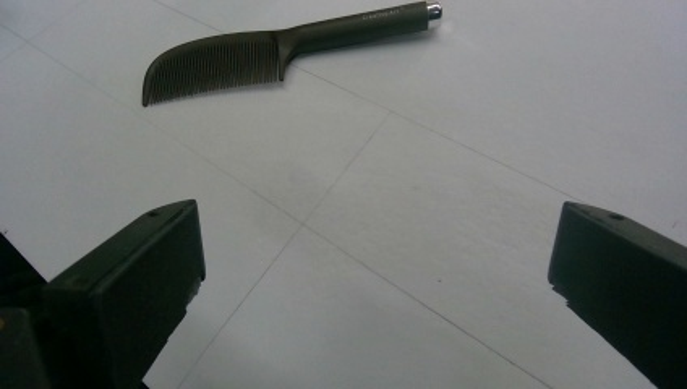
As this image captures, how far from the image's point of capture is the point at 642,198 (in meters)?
0.18

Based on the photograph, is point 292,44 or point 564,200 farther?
point 292,44

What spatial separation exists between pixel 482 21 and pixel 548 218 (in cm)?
15.2

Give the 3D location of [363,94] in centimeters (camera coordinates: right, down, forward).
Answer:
(1.4, -6.6, 23.5)

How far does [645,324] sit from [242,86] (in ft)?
0.81

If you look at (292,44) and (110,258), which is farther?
(292,44)

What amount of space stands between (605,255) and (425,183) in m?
0.13

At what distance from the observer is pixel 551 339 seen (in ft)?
0.53

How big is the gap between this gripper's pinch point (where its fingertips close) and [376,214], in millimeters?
86

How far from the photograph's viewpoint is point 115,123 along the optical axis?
0.814 feet

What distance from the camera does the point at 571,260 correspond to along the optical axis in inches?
3.39

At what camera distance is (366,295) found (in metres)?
0.18

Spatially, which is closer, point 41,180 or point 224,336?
point 224,336

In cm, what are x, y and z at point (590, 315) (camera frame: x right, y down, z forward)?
(5.8, 2.8, 8.1)

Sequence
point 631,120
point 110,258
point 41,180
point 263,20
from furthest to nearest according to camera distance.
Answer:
point 263,20 → point 41,180 → point 631,120 → point 110,258

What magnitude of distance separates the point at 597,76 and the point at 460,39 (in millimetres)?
89

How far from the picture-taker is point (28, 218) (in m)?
0.22

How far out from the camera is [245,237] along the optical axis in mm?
201

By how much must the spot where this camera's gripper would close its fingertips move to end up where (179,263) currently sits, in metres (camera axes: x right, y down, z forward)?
(-0.046, 0.009, -0.032)

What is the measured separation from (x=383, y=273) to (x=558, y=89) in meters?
0.16

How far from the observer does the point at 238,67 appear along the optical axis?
0.25 meters

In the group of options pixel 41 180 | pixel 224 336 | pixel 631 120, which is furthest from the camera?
pixel 41 180

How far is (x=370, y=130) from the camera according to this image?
22.2cm

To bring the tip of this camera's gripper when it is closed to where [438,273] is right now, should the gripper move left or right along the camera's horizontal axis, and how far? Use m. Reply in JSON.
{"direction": "right", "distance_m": 0.040}

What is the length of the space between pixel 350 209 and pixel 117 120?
0.18 meters

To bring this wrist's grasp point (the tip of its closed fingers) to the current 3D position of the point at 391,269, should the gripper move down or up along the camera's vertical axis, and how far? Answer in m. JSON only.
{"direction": "down", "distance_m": 0.033}

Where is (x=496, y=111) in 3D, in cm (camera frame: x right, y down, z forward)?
(9.5, -5.2, 21.8)
